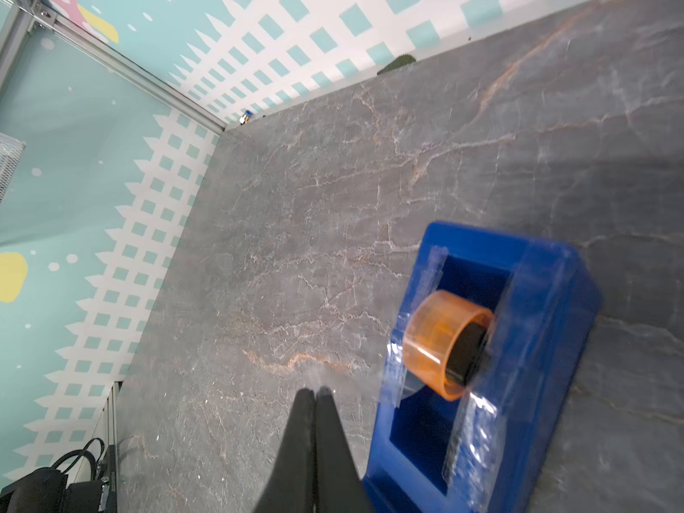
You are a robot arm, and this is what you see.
Give me the range from the camera to the tape dispenser at <489, 355>. Give it in inches. Digits only. Answer: 4.8
How far does point <557, 256> sit from the tape dispenser at <489, 355>? Give it in inches. Digits only. Answer: 1.7
what's the gap in depth from point <575, 483> to point <242, 117>
Give it in inches. Digits only. Answer: 20.4
Could you estimate how far point <44, 313> is from the camera? Give it in inches. Digits only. Answer: 24.7
